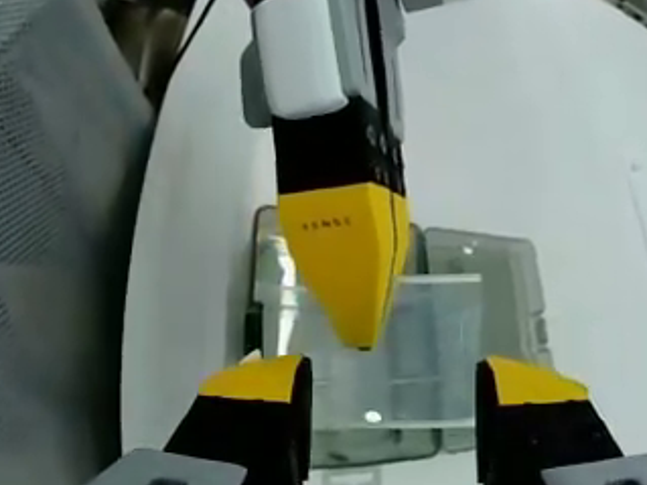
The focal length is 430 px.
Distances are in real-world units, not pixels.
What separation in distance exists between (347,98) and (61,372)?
0.789ft

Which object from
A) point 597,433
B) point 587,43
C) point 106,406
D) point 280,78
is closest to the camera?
point 597,433

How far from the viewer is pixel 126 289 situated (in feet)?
0.971

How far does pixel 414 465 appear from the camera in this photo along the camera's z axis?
0.282m

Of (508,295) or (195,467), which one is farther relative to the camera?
(508,295)

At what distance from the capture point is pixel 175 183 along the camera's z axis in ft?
0.994

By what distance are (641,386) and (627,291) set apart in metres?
0.116

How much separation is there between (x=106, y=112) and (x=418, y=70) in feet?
1.029

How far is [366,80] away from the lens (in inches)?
4.34

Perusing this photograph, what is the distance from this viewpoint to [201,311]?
11.03 inches

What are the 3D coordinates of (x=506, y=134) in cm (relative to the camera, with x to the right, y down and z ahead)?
(19.8, -11.4, 42.6)

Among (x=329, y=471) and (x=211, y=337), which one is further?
(x=211, y=337)

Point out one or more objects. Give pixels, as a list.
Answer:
- box [455, 364]

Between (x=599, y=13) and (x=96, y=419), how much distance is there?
1.034 metres

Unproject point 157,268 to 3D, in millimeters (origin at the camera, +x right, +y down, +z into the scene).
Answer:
(-114, 21, 280)

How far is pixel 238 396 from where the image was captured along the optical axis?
91mm

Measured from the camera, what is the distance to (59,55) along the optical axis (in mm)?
199

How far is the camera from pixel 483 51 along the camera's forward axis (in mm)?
469
